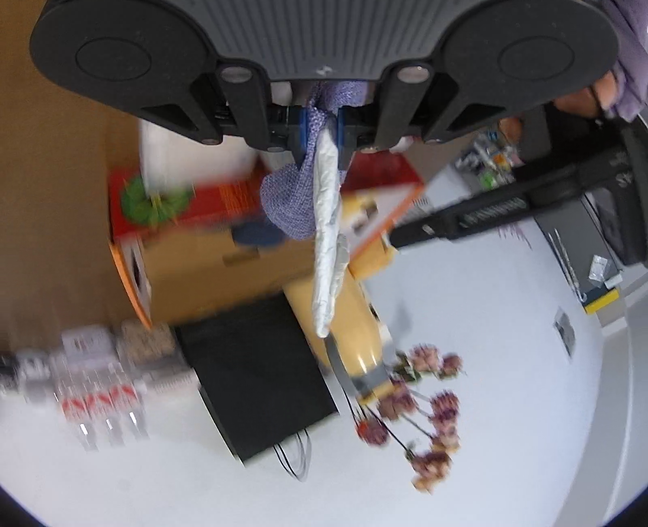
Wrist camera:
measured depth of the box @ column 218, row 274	41.5 cm
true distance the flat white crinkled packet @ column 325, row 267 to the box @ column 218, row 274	33.5 cm
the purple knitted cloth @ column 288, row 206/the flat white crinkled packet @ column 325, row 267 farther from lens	The purple knitted cloth
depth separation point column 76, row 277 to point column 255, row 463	24.4 cm
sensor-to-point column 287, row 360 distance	59.6 cm
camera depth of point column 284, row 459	54.6 cm
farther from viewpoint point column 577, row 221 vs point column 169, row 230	Point column 577, row 221
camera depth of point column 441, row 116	7.1 cm
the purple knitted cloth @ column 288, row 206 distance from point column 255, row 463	65.4 cm
